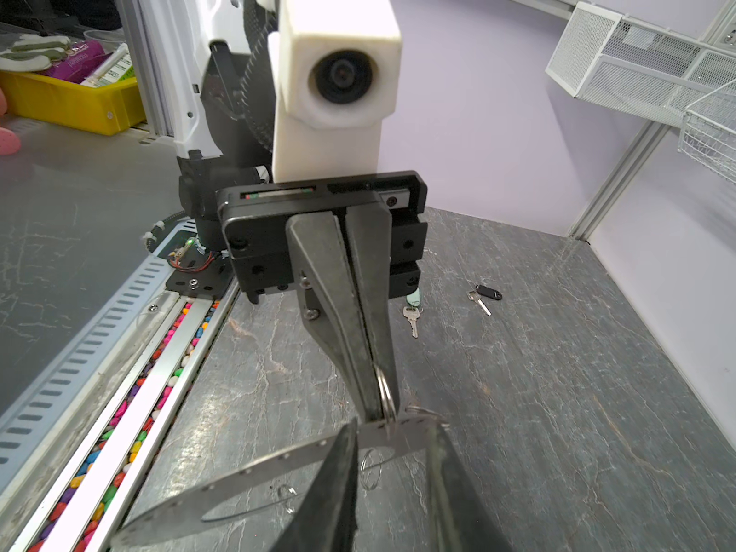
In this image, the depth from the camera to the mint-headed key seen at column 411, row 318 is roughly 0.463 m.
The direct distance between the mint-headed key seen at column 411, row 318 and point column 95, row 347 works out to 0.375 m.
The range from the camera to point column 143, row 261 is 0.452 m.
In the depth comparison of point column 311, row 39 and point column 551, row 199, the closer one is point column 311, row 39.
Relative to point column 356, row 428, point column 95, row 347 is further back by 0.267 m.
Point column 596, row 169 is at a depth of 0.673 m.
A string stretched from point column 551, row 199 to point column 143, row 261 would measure 0.829 m.
